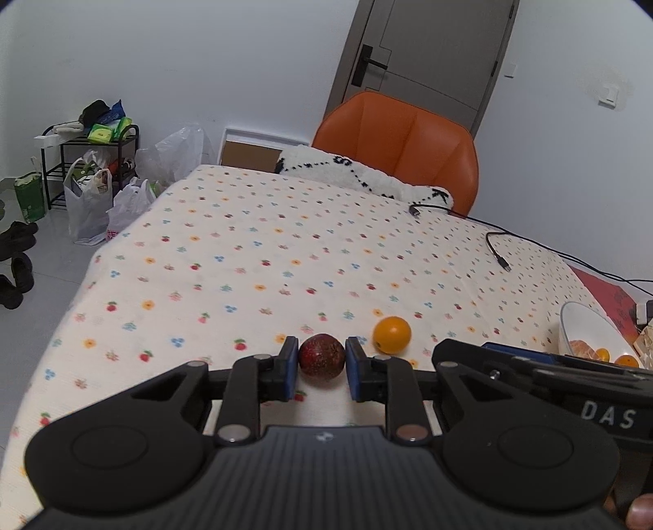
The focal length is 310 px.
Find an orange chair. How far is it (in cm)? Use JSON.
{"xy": [404, 143], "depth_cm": 82.3}
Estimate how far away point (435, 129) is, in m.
0.783
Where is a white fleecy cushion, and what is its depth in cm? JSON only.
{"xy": [367, 179], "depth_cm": 75.7}
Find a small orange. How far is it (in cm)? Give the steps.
Pixel: (392, 335)
Edges: (373, 329), (410, 341)
Apparent size = sqrt((410 - 373)^2 + (341 - 329)^2) = 39 px
Actual size ≈ 2.6 cm
Distance = focal length * actual size / apparent size = 310 * 2.6 / 39 = 20.7 cm
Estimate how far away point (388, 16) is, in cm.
111.2
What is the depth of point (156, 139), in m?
1.391
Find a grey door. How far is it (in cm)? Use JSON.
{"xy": [429, 53], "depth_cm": 124.3}
